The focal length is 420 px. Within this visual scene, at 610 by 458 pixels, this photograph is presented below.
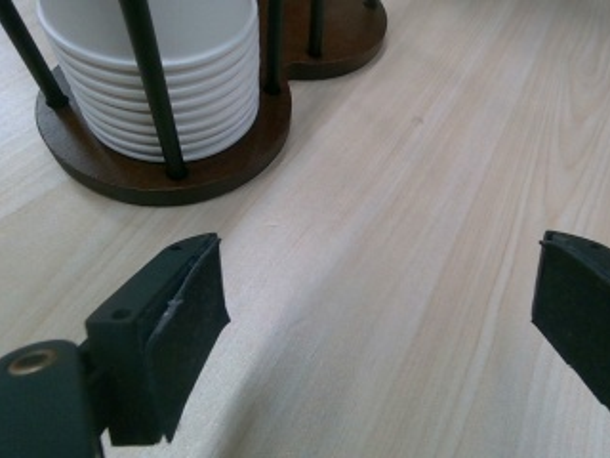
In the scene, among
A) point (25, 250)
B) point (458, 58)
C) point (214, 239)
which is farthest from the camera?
point (458, 58)

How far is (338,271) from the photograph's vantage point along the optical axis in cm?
16.2

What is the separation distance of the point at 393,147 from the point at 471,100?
0.065m

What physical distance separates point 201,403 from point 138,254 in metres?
0.060

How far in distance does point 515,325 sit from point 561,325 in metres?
0.077

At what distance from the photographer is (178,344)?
3.05 inches

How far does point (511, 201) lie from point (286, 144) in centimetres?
11.0

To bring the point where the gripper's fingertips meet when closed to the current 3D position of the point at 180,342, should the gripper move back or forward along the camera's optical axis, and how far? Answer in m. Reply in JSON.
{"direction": "back", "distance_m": 0.034}

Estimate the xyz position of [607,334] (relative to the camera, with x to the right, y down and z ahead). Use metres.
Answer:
(0.055, 0.019, 0.070)

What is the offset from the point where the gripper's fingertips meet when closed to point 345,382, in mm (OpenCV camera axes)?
(-5, 45, 27)

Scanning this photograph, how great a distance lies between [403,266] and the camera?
0.165m

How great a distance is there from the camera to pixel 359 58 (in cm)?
22.3

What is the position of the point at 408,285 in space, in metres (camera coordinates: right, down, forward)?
(0.041, 0.022, 0.161)

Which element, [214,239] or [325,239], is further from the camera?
[325,239]

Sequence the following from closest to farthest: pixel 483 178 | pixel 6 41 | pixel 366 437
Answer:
pixel 366 437 < pixel 483 178 < pixel 6 41

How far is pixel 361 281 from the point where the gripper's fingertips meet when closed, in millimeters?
50

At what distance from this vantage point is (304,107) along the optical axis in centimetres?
21.0

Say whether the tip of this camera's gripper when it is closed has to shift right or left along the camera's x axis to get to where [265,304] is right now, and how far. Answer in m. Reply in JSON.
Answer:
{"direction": "left", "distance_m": 0.033}

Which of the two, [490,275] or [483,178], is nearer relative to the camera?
[490,275]

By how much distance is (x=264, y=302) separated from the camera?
0.153 m

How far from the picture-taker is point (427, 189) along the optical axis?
0.617 ft

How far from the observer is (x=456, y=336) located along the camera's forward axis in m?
0.150

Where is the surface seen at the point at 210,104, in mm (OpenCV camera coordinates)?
(-34, -45, 153)

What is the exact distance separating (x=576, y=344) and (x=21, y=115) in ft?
0.738

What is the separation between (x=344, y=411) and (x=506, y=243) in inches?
3.97

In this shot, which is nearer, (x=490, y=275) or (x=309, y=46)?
(x=490, y=275)

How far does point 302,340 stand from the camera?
14.6cm
